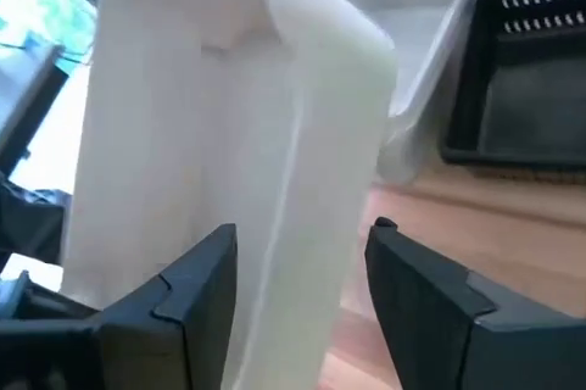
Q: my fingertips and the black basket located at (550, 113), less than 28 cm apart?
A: No
